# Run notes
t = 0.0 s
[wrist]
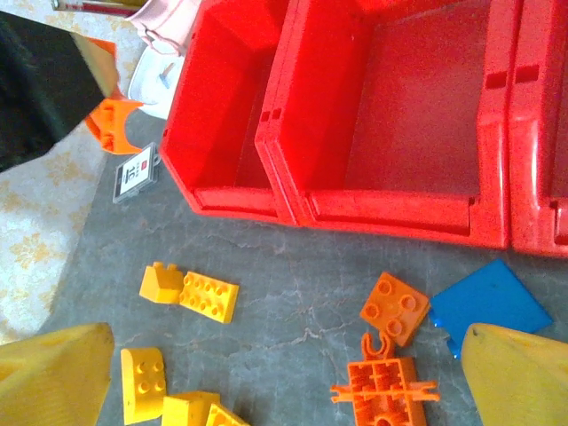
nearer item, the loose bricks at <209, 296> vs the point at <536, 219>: The point at <536, 219>
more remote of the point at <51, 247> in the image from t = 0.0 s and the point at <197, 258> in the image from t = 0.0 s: The point at <51, 247> in the image from t = 0.0 s
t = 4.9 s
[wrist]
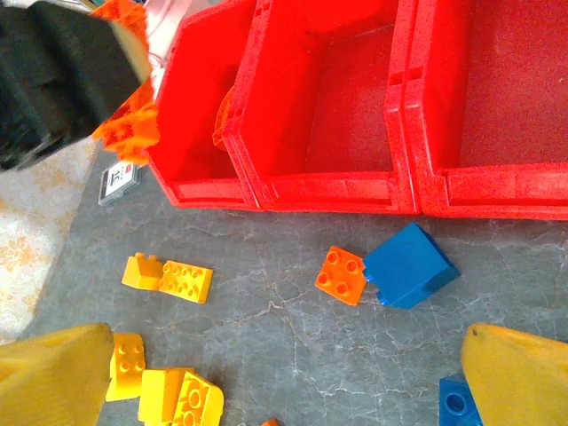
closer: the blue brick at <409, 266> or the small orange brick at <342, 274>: The blue brick
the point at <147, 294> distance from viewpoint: 37.9 cm
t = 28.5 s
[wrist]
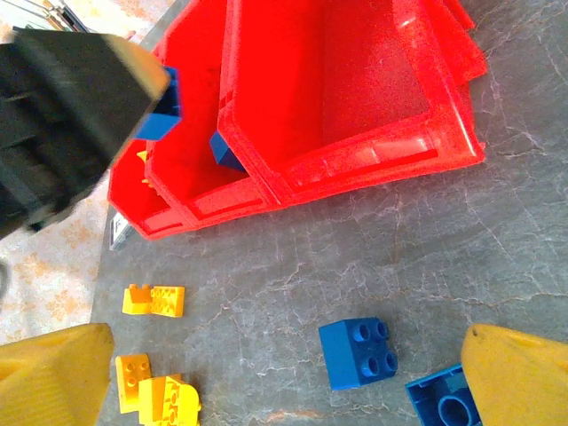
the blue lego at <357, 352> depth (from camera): 17.3 cm
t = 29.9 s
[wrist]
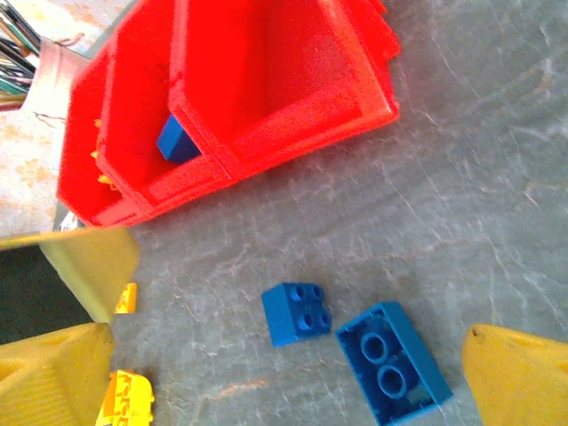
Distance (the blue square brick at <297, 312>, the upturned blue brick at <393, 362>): 5.6 cm
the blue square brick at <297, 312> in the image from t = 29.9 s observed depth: 19.4 cm
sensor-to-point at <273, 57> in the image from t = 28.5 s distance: 22.7 cm
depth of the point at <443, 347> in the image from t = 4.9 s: 19.7 cm
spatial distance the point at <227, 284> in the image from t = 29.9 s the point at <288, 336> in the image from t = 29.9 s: 10.3 cm
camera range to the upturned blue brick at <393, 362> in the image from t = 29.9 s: 16.1 cm
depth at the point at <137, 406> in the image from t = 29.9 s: 30.4 cm
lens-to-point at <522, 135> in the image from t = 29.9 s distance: 15.8 cm
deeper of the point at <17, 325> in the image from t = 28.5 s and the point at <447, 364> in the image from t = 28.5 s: The point at <17, 325> in the image from t = 28.5 s
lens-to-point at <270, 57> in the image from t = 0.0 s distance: 33.4 cm
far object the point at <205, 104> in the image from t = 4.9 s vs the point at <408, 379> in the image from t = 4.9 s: The point at <205, 104> in the image from t = 4.9 s
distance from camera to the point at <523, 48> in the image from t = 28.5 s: 16.4 cm
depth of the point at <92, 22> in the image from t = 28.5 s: 68.7 cm
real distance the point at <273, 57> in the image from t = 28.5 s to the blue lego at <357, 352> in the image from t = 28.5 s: 18.5 cm
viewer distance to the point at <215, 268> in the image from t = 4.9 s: 32.7 cm
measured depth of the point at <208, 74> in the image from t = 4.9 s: 35.9 cm
